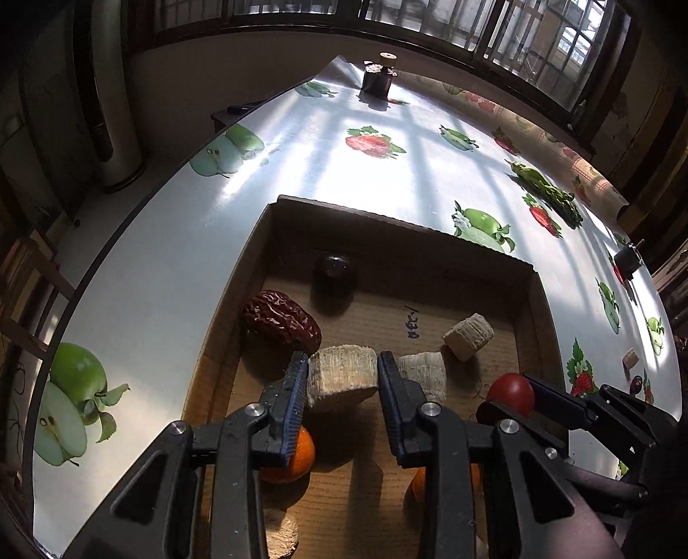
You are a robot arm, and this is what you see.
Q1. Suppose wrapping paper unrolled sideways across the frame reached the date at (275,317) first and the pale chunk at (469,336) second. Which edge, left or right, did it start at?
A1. left

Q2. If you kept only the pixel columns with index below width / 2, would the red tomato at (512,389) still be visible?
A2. no

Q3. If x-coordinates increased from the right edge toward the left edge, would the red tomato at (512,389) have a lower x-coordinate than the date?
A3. yes

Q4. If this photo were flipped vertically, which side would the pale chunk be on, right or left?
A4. right

